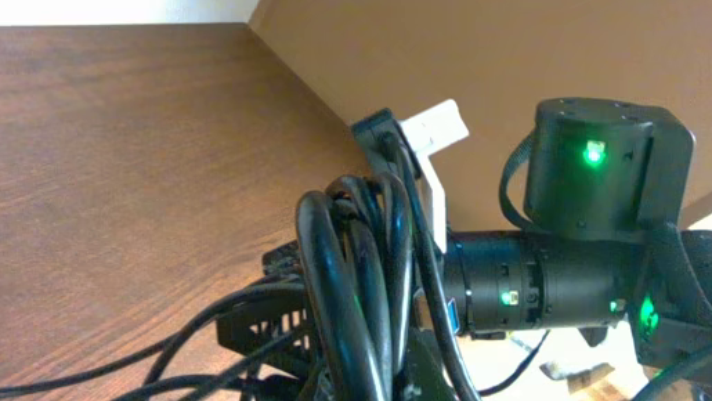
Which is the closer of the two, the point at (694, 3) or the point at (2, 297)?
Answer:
the point at (2, 297)
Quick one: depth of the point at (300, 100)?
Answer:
roughly 88.8 cm
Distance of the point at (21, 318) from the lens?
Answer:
roughly 39.3 cm
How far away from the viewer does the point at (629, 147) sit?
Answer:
roughly 20.7 cm
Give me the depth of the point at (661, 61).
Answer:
roughly 66.4 cm
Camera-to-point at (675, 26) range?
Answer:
roughly 64.1 cm
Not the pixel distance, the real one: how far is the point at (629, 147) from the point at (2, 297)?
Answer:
roughly 47.9 cm
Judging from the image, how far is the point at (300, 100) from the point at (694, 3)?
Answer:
roughly 67.3 cm
